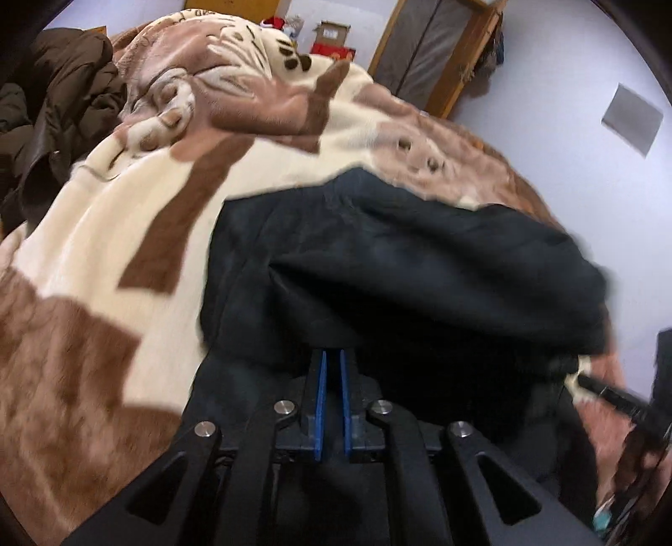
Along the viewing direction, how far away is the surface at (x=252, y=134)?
Depth: 412 millimetres.
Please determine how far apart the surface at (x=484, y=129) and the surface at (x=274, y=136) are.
2191 millimetres
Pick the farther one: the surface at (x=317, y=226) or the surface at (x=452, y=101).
My answer is the surface at (x=452, y=101).
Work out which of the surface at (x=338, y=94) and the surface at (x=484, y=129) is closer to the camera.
It looks like the surface at (x=338, y=94) is nearer.
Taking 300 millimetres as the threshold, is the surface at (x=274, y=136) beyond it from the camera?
yes
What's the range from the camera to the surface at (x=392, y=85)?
The depth is 2162 millimetres.
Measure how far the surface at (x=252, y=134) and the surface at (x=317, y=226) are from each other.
The distance is about 355 millimetres.
